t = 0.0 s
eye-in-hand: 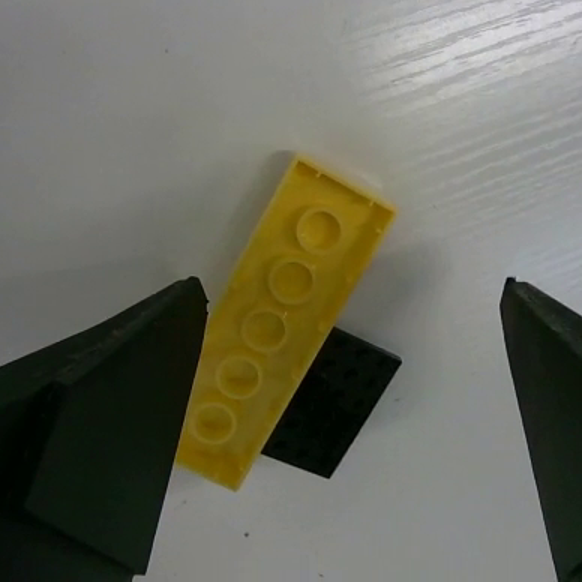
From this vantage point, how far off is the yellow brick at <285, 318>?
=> About 16.1 cm
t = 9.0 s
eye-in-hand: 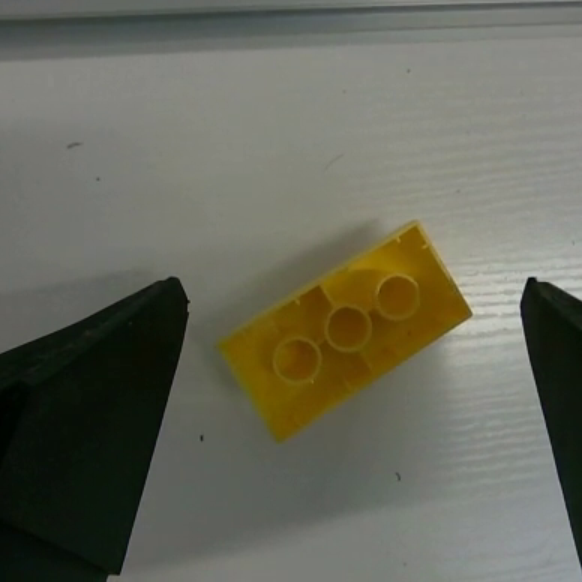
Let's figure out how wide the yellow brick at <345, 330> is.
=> About 3.1 cm
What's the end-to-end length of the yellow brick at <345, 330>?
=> About 6.2 cm
